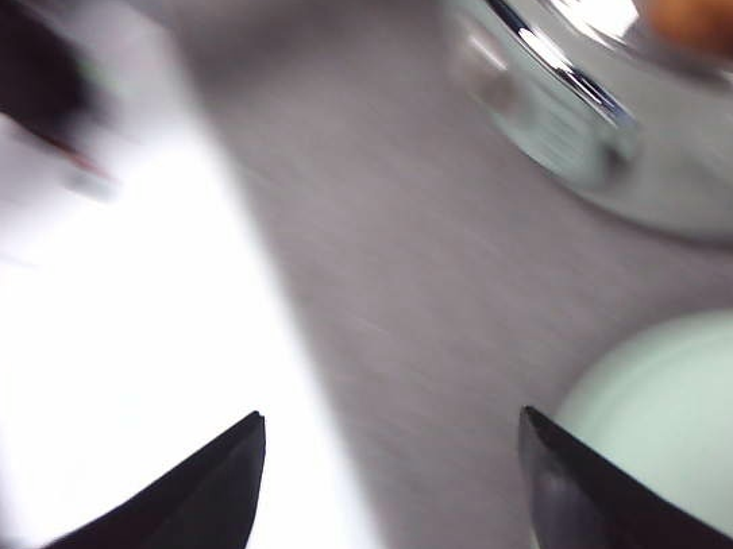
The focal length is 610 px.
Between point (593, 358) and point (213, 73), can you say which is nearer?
point (593, 358)

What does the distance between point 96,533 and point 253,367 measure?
272 mm

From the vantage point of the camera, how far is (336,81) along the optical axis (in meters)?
0.39

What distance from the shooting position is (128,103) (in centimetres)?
42.1

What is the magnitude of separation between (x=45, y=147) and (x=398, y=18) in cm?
25.1

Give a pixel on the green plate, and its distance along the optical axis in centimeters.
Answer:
(695,435), 27.7 centimeters

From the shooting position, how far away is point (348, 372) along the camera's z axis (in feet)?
1.10

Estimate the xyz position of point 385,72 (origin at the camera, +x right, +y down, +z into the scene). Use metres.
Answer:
(0.012, -0.126, 0.382)

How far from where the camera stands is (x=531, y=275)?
324 millimetres

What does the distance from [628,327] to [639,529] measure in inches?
9.68

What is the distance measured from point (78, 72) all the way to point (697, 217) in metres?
0.37

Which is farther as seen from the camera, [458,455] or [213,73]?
[213,73]

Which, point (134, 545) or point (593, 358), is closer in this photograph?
point (134, 545)

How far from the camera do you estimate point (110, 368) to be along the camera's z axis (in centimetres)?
37.1

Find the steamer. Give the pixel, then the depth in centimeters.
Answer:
[621,82], 21.3 centimeters

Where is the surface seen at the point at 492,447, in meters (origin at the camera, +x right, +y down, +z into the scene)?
(0.063, 0.087, 0.305)

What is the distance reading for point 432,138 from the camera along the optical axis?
0.36m

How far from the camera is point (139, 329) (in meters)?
0.37

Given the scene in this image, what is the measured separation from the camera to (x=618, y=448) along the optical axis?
282 millimetres
